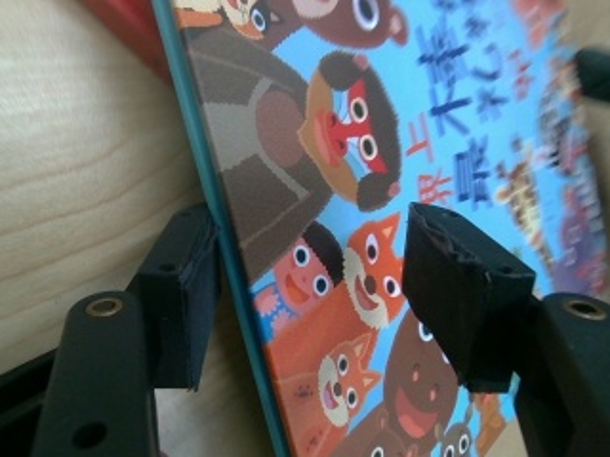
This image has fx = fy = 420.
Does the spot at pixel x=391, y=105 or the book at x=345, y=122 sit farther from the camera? the spot at pixel x=391, y=105
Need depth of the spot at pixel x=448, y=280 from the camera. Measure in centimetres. 8.6 cm
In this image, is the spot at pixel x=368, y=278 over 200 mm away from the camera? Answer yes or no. no
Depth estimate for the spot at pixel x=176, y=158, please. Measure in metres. 0.108 m
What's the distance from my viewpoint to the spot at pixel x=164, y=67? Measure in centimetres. 10.4 cm
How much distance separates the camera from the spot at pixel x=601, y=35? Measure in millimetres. 335 mm
